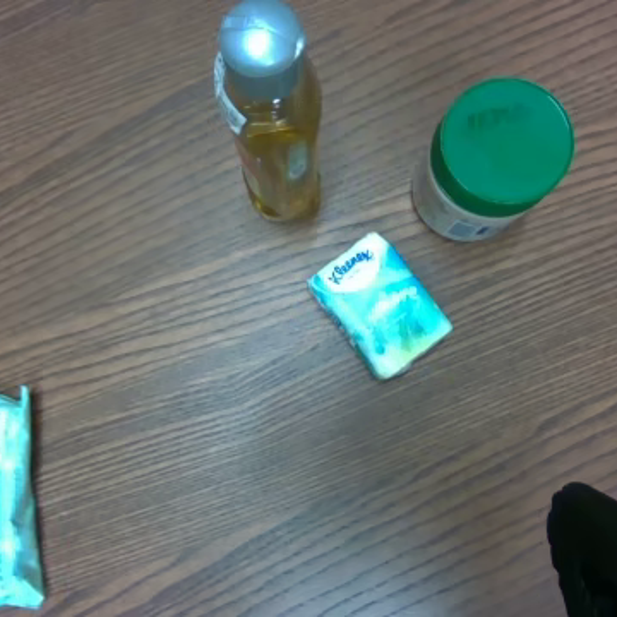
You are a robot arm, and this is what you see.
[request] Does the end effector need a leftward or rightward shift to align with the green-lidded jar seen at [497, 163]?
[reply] right
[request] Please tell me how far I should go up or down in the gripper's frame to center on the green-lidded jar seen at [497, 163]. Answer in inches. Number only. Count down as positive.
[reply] -0.9
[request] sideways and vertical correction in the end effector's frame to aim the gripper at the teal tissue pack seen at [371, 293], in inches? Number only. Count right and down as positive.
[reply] (1.9, 2.2)
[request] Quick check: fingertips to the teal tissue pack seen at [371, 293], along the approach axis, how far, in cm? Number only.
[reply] 22.4
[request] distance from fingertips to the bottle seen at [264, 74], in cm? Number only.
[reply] 16.1
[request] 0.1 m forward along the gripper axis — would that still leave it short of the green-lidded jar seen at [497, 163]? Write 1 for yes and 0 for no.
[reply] 1
